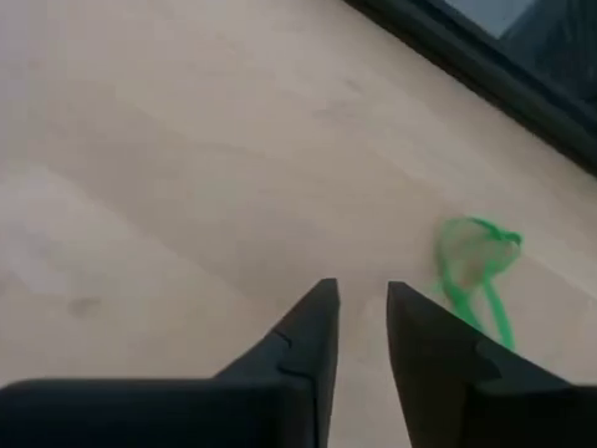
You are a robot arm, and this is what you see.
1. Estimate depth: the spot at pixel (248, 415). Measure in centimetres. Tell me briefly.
The spot at pixel (248, 415) has a depth from the camera of 3.6 centimetres.
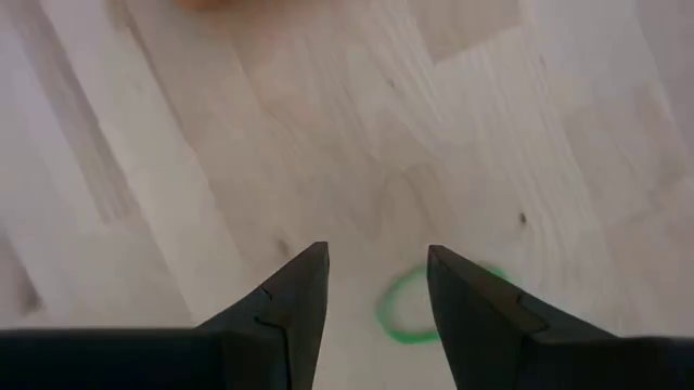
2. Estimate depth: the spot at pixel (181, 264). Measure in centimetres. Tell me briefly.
The spot at pixel (181, 264) has a depth from the camera of 20.9 centimetres.
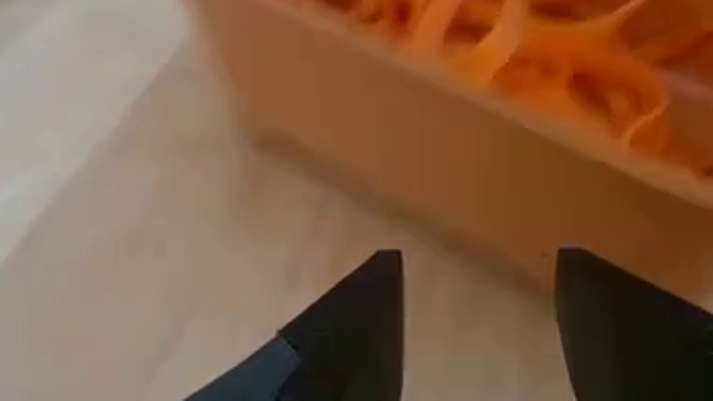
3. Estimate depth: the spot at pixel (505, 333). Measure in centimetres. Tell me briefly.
The spot at pixel (505, 333) has a depth from the camera of 14.4 centimetres.
